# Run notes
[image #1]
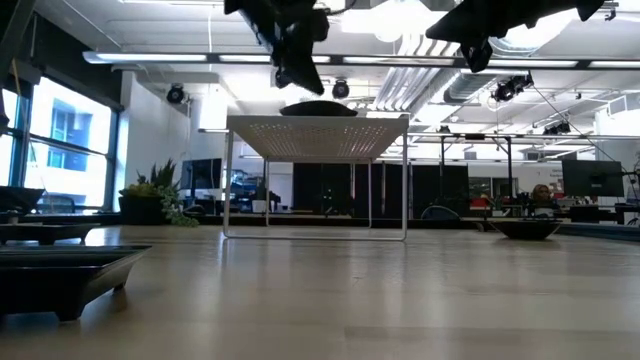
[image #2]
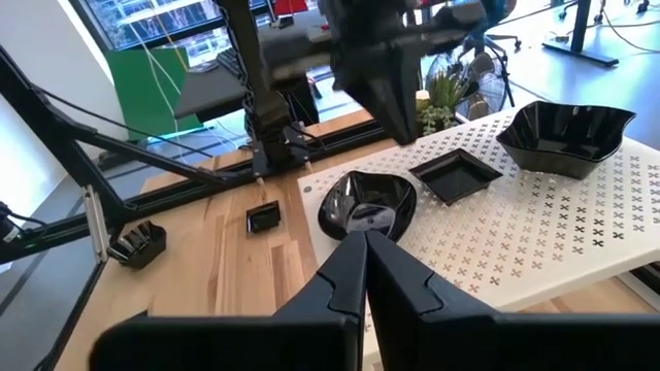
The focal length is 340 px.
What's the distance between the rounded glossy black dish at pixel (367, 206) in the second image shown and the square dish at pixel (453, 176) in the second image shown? From the rounded glossy black dish at pixel (367, 206) in the second image shown to the square dish at pixel (453, 176) in the second image shown it is 9.2 cm.
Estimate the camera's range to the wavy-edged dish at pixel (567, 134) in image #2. The distance from the camera to the wavy-edged dish at pixel (567, 134) in image #2 comes out to 32.9 cm.
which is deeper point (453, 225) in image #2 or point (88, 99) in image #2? Out of point (453, 225) in image #2 and point (88, 99) in image #2, the one further from the camera is point (88, 99) in image #2.
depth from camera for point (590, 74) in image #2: The estimated depth of point (590, 74) in image #2 from the camera is 276.7 cm.
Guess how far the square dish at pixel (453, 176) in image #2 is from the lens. The square dish at pixel (453, 176) in image #2 appears at a camera distance of 32.5 cm.
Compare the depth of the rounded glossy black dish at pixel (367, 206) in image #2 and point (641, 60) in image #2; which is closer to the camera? Comparing the rounded glossy black dish at pixel (367, 206) in image #2 and point (641, 60) in image #2, the smaller distance from the camera belongs to the rounded glossy black dish at pixel (367, 206) in image #2.
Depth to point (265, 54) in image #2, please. The estimated depth of point (265, 54) in image #2 from the camera is 23.6 cm.
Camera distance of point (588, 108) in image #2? Seen from the camera, point (588, 108) in image #2 lies at a depth of 31.3 cm.
